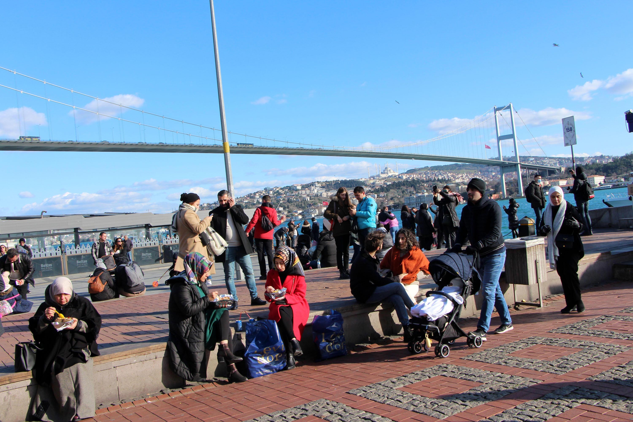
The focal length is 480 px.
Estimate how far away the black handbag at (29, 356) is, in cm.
391.8
